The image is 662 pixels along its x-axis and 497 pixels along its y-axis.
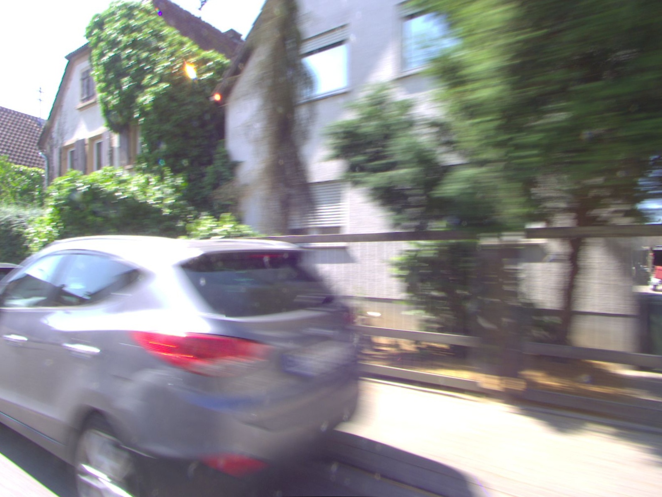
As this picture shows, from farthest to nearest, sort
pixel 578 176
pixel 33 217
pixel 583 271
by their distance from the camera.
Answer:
pixel 33 217, pixel 583 271, pixel 578 176

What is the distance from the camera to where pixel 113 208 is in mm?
7516

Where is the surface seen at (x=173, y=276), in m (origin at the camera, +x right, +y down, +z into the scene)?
(-0.86, 0.15, 2.22)

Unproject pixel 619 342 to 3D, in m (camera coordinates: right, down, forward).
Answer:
(3.79, 1.19, 5.37)

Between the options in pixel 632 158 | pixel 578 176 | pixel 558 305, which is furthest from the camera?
pixel 558 305

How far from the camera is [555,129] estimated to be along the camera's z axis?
3.10 meters

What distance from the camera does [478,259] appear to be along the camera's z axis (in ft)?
17.5

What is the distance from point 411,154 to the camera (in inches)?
154

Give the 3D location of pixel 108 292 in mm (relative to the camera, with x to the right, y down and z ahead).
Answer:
(-1331, 255, 2412)

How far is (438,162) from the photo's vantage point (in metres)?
4.04

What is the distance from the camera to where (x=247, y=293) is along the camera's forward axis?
7.19 ft

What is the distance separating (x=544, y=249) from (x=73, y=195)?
7.76m

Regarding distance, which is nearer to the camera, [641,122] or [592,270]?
[641,122]

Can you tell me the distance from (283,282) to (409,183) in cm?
218

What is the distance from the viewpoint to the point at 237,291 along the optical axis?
2.17 m

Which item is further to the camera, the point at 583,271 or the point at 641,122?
the point at 583,271

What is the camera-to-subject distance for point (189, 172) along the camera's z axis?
33.0 ft

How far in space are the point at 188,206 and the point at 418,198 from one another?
18.6ft

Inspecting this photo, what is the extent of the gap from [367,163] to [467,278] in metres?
2.07

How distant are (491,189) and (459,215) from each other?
1.73 feet

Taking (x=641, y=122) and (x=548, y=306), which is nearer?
(x=641, y=122)

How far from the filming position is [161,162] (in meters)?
10.1

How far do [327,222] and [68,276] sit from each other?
5.52m
